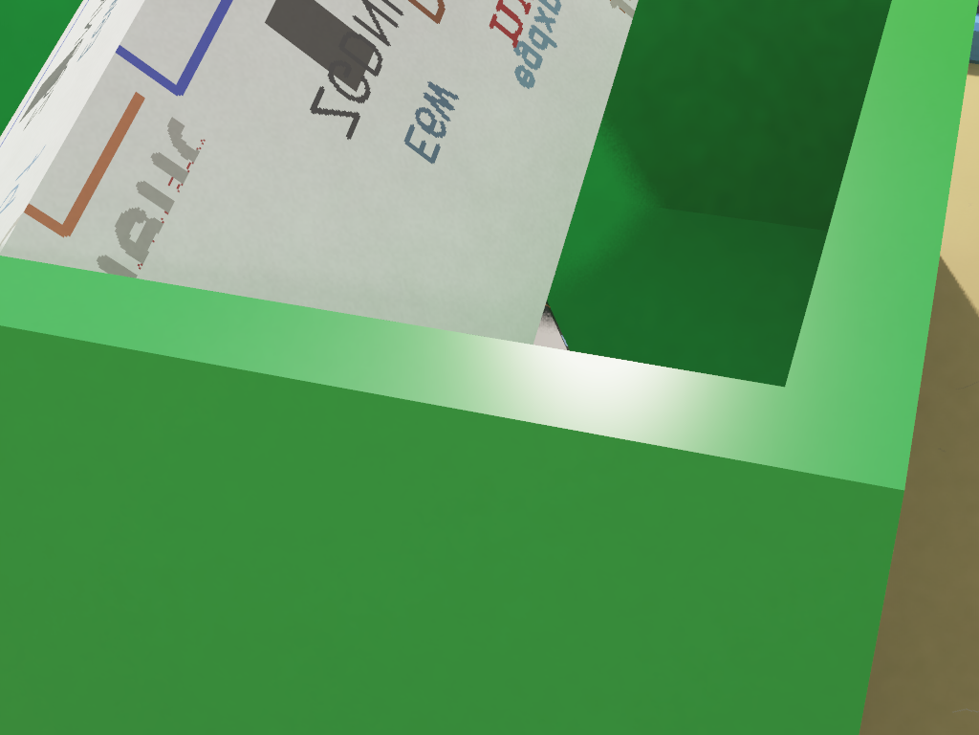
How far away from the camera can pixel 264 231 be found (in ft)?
0.640

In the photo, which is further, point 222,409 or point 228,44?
point 228,44

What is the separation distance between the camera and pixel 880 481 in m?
0.122

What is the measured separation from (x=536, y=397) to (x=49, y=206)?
75 millimetres

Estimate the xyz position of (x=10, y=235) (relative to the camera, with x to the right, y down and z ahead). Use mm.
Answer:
(-56, -15, 172)

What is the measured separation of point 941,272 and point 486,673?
262 millimetres

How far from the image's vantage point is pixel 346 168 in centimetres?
20.7

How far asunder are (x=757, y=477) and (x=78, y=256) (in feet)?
0.301

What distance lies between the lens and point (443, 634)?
5.85 inches

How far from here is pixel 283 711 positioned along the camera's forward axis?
164mm

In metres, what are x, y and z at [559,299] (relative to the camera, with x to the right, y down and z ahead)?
(0.017, -0.017, 0.363)

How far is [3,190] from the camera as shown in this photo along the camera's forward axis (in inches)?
8.02

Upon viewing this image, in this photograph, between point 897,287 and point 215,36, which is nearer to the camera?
point 897,287

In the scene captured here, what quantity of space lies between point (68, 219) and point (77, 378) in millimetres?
39

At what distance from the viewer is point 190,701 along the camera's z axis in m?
0.169

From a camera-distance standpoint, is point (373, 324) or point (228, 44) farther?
point (228, 44)

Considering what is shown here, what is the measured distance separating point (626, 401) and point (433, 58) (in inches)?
4.22

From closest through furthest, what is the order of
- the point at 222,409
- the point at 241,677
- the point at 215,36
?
the point at 222,409
the point at 241,677
the point at 215,36

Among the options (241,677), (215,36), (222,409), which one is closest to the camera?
(222,409)

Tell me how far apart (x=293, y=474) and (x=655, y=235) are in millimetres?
256

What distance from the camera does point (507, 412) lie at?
5.14 inches

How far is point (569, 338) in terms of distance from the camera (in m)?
0.348

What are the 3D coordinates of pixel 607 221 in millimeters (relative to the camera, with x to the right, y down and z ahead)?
(32, -39, 394)
